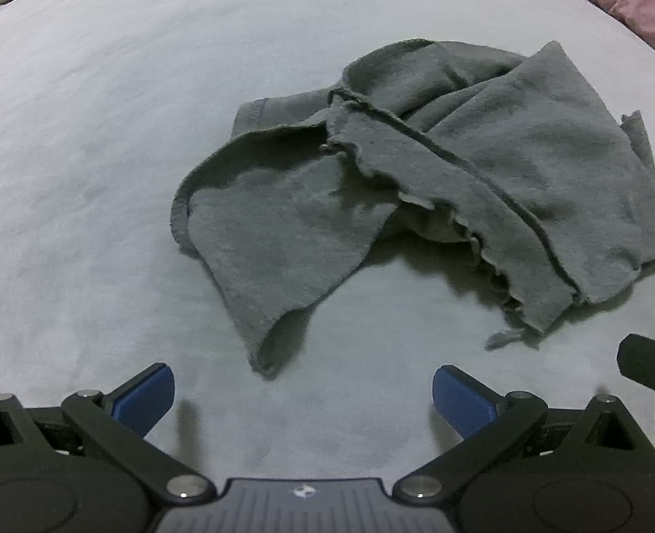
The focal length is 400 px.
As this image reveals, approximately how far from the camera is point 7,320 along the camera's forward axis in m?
0.178

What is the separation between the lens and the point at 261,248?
0.196 m

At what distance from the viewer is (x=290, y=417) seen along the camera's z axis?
0.164m

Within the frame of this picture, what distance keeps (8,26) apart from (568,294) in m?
0.959

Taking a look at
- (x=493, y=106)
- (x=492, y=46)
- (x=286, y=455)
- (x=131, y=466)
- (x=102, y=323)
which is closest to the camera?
(x=131, y=466)

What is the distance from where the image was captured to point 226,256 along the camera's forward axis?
0.589 ft

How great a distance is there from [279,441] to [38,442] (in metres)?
0.112

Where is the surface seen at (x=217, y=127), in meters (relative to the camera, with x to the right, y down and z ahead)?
(-0.077, -0.100, 0.264)

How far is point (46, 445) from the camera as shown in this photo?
6.1 centimetres

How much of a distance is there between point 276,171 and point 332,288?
77mm

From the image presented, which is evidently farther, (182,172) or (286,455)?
(182,172)

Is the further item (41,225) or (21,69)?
(21,69)

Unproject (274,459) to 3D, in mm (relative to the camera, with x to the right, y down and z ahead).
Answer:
(-22, 82, 154)

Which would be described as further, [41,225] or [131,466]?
[41,225]

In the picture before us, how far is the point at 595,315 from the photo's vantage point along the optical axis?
19.0 cm

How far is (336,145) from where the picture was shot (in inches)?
7.12

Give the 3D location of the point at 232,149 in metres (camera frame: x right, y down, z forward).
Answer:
(-0.051, -0.065, 0.207)

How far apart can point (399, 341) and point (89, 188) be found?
0.221 meters

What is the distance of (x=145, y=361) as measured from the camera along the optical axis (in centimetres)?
17.4

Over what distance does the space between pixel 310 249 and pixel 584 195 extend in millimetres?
170

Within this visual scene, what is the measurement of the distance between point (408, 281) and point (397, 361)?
0.044m

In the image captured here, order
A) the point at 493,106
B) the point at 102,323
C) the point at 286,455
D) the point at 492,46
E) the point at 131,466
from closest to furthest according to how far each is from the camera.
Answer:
1. the point at 131,466
2. the point at 286,455
3. the point at 102,323
4. the point at 493,106
5. the point at 492,46

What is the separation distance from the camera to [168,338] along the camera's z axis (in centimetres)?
18.0
